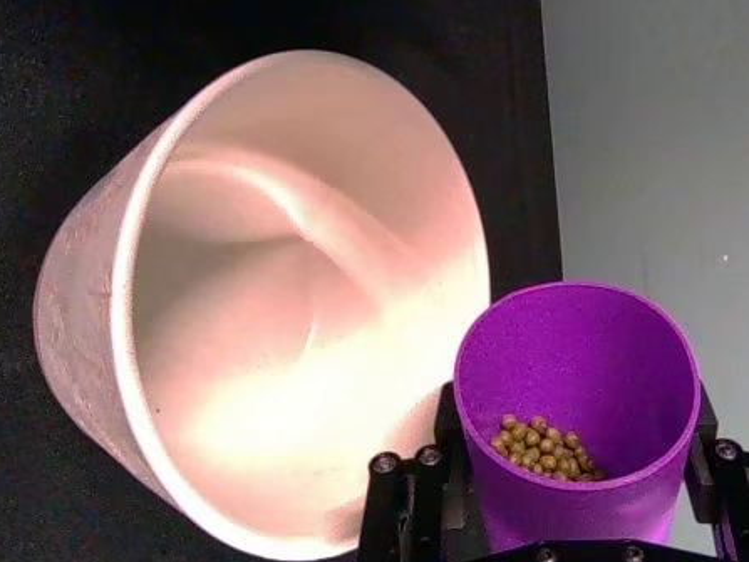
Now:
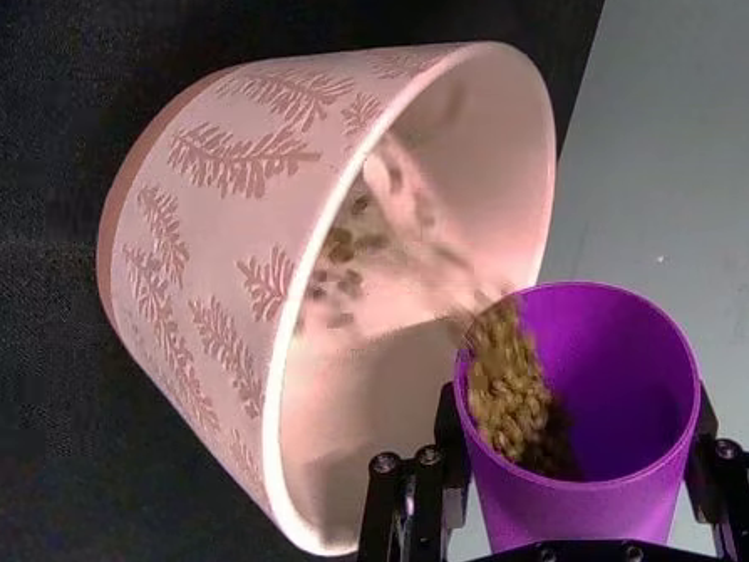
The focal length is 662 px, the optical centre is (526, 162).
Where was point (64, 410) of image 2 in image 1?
[52, 513]
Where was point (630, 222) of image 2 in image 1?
[682, 232]
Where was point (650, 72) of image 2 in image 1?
[645, 86]
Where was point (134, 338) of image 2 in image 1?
[77, 416]
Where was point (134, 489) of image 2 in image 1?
out of view
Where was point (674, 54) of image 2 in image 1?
[659, 61]
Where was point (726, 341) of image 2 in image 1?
out of view
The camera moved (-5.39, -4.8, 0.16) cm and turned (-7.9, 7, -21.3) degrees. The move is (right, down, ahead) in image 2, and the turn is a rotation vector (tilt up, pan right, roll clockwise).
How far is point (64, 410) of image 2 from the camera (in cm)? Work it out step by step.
Same point in image 1: (52, 513)
Lens distortion: small
With the camera's turn undone = (52, 513) rotated by (7.9, -7, 21.3) degrees = (-144, 218)
Parallax in x = -144 - 64 = -208 px
Pixels from centre = -144 - 526 = -670 px
Depth = (focal length × move right - pixels from centre × move ahead) / parallax = (662 × (-5.39) - (-670) × 0.16) / (-208) = (-3568.18 - (-107.2)) / (-208) = -3460.98 / (-208) = 16.6 cm
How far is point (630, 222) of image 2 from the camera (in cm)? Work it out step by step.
Same point in image 1: (682, 232)
Lens distortion: small
With the camera's turn undone = (682, 232) rotated by (7.9, -7, 21.3) degrees = (581, 178)
Parallax in x = 581 - 630 = -49 px
Pixels from centre = 581 - 526 = 55 px
Depth = (focal length × move right - pixels from centre × move ahead) / parallax = (662 × (-5.39) - 55 × 0.16) / (-49) = (-3568.18 - 8.8) / (-49) = -3576.98 / (-49) = 73.0 cm
